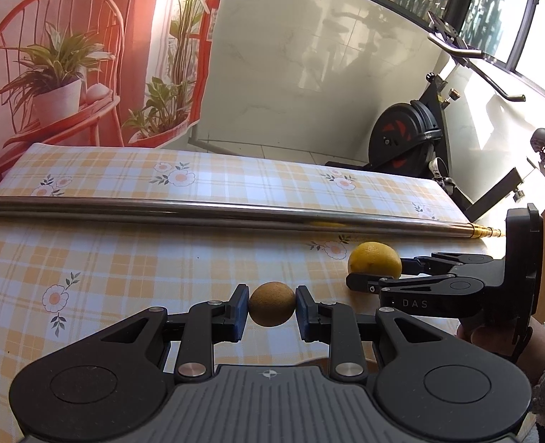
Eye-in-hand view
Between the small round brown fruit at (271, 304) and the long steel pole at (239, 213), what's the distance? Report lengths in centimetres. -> Around 17.8 cm
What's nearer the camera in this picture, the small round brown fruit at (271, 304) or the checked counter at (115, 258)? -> The small round brown fruit
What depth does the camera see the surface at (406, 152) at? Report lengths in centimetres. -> Around 111.6 cm
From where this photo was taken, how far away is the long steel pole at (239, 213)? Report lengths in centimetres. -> Around 29.5 cm
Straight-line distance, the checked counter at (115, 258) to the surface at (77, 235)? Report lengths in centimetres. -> Around 6.0 cm
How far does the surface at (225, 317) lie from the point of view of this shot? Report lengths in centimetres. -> Around 10.2 cm
